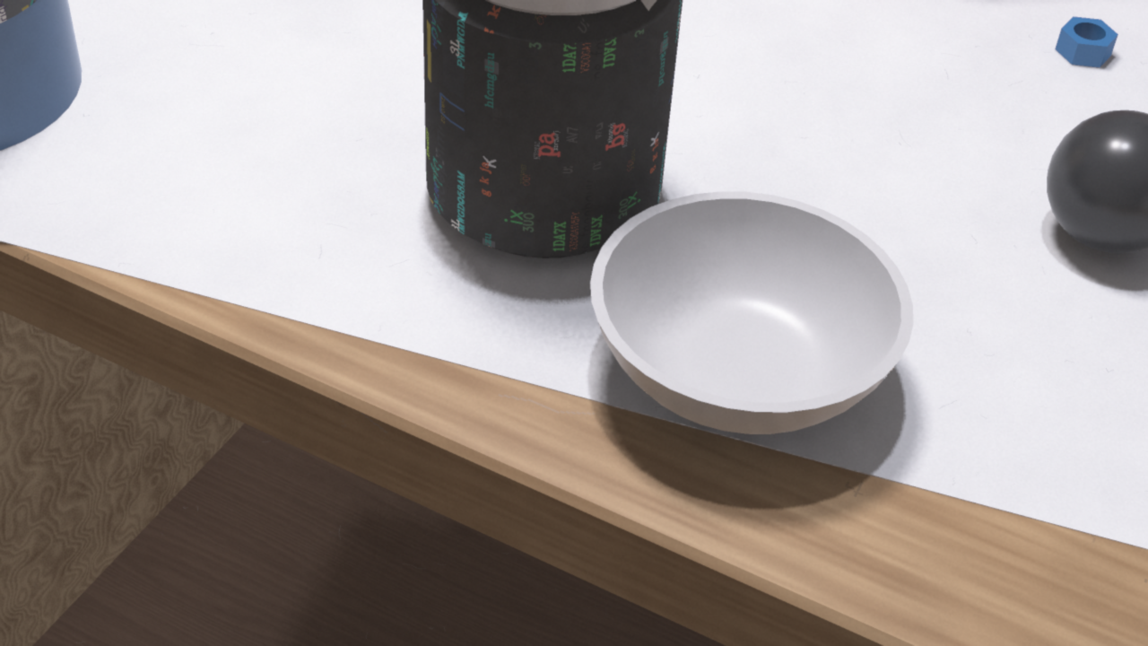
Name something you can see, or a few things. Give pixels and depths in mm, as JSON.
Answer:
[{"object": "ball", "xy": [1103, 182], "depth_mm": 430}, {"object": "bowl", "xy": [750, 309], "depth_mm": 425}]

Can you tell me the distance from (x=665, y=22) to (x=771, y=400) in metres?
0.098

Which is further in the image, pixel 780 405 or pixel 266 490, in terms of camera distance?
pixel 266 490

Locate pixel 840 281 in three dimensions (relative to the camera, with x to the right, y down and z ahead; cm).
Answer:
(7.0, -1.1, 41.7)

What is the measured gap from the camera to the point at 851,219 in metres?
0.460

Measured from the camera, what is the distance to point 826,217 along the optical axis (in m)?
0.418

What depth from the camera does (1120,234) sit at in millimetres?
435

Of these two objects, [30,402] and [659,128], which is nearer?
[659,128]

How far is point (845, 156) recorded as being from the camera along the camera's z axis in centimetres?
48.2

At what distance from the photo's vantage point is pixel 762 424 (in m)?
0.373

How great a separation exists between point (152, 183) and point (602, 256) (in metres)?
0.140

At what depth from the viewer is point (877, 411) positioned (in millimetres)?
406

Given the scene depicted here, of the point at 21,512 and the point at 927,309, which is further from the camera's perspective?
the point at 21,512

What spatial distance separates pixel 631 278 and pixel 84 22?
216 millimetres

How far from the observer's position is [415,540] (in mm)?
1424

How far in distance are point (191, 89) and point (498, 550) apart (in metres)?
0.971

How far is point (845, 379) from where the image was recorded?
1.315ft

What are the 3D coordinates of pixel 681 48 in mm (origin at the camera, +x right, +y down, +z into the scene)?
(35, -89, 519)
